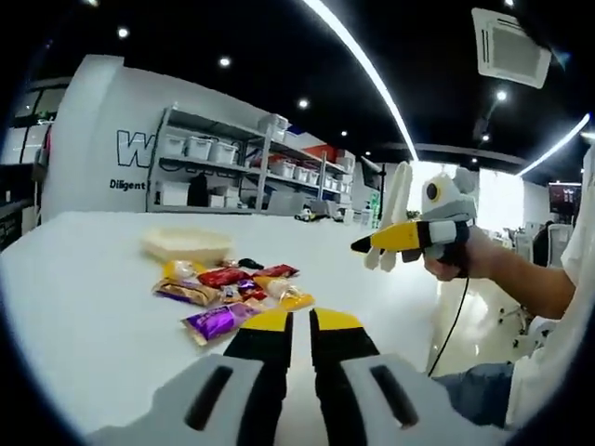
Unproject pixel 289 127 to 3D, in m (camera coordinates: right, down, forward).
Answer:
(-0.245, -1.950, 3.696)

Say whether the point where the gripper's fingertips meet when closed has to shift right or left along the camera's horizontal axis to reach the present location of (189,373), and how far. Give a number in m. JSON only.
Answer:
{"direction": "left", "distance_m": 0.035}

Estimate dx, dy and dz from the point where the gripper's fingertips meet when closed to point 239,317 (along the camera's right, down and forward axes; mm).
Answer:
(-57, 40, 41)

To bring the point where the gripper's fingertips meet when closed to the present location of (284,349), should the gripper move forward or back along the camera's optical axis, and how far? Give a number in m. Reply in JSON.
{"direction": "back", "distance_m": 0.055}

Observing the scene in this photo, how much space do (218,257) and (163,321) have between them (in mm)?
191

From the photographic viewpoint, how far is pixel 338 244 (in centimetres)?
66.9

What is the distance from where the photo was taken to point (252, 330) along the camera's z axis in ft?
0.267

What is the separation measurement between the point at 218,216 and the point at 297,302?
0.926 meters

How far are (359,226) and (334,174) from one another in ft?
11.594

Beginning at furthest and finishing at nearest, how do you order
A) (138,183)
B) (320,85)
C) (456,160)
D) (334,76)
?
(456,160) > (320,85) > (334,76) > (138,183)

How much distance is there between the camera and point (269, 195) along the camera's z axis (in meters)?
3.162

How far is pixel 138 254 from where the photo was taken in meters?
0.284

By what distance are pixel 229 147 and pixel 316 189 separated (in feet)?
6.412

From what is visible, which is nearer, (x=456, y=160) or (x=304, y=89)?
(x=304, y=89)

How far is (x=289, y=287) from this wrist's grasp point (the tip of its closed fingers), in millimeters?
130

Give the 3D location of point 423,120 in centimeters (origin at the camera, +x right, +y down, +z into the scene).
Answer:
(248.5, -209.1, 303.5)

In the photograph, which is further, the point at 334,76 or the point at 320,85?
the point at 320,85

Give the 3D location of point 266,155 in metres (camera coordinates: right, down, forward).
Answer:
(-0.495, -0.946, 2.625)

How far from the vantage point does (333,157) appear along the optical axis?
4800 mm

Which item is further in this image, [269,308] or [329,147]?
[329,147]

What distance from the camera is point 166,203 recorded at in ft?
6.021

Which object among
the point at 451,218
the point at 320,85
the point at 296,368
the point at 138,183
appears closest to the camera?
the point at 296,368

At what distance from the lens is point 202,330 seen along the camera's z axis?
137 mm

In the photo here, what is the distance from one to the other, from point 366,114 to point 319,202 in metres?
2.231

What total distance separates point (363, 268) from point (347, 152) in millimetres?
5117

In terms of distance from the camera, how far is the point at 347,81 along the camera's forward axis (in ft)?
8.143

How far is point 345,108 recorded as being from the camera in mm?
3431
